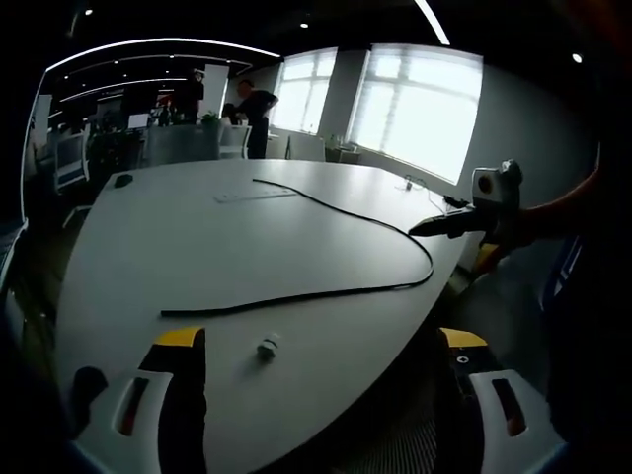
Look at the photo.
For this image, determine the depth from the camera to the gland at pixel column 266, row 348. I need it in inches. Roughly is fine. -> approximately 8 inches
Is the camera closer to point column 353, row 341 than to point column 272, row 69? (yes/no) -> yes
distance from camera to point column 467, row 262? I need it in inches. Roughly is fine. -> approximately 82 inches
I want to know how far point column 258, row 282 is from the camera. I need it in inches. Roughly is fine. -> approximately 13 inches
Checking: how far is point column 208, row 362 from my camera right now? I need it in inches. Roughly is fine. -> approximately 7 inches
